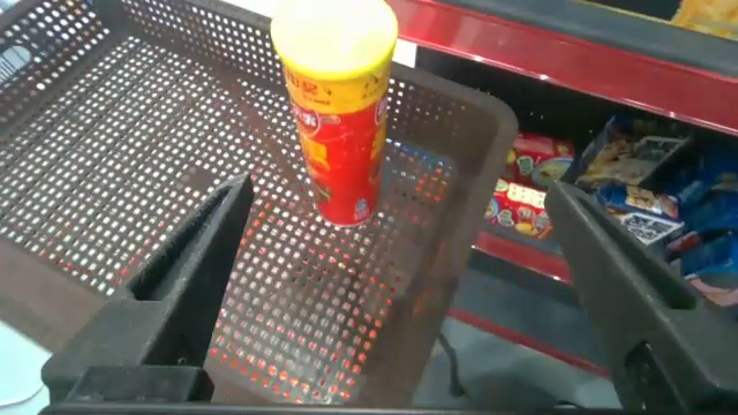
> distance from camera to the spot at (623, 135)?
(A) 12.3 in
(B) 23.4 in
(B)
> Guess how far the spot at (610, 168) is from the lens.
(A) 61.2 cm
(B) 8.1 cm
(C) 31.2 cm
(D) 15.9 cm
(A)
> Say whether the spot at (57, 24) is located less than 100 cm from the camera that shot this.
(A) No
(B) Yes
(B)
